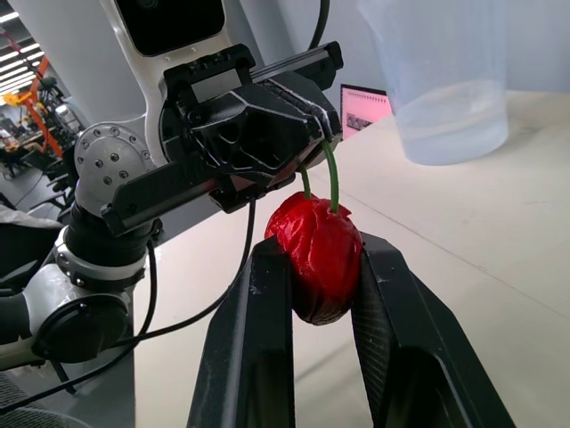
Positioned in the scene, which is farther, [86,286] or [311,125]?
[86,286]

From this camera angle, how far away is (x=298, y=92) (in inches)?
4.15

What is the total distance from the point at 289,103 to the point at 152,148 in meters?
0.079

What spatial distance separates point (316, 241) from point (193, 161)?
0.072m

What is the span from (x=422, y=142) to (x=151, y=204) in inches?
19.88

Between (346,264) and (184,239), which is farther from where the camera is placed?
(184,239)

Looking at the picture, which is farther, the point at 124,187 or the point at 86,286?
the point at 86,286

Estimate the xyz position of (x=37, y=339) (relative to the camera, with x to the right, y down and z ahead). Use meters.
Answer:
(-0.181, 0.091, 0.254)

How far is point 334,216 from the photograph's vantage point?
0.084 meters

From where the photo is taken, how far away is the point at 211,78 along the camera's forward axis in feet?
0.449

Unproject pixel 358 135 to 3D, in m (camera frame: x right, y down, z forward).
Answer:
(0.157, -0.171, 0.745)

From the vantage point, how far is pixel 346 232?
81 millimetres

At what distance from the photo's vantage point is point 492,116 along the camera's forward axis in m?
0.495

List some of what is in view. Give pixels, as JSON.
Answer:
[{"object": "stem", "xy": [332, 177]}]

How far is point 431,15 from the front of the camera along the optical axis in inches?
17.69

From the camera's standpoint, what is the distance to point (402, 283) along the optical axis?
0.068 metres

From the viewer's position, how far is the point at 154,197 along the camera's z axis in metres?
0.128

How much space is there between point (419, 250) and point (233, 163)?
13.44 inches
